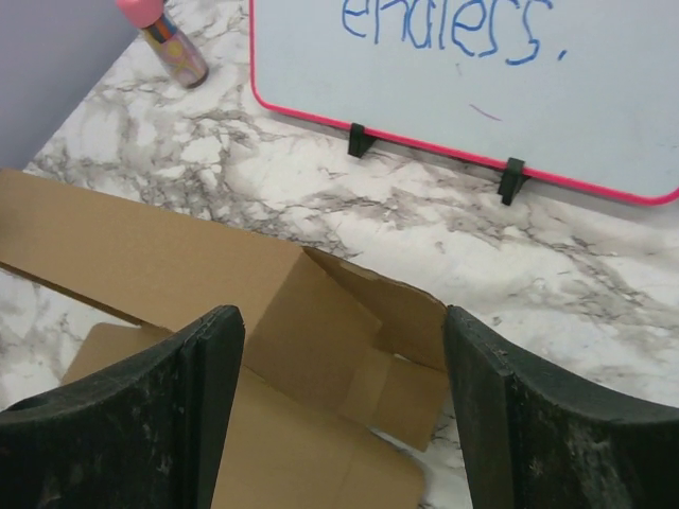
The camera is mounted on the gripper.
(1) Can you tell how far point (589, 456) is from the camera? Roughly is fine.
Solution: 2 inches.
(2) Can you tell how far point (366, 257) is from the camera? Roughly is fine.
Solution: 16 inches.
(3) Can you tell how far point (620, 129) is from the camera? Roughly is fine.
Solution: 12 inches.
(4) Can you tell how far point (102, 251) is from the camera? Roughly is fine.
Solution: 10 inches.
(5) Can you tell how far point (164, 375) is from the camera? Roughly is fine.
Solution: 4 inches.
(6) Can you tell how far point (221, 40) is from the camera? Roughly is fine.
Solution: 25 inches.
